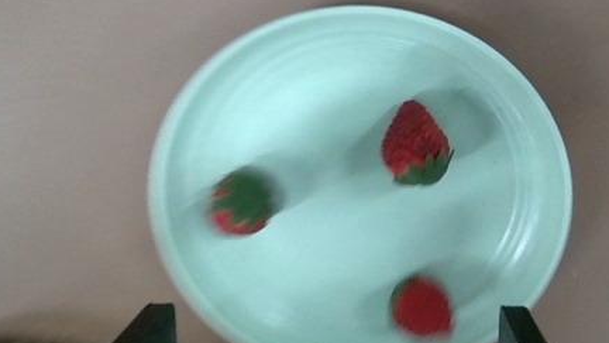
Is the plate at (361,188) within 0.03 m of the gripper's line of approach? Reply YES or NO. YES
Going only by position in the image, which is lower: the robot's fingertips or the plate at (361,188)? the robot's fingertips
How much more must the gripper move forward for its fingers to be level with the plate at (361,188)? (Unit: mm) 113
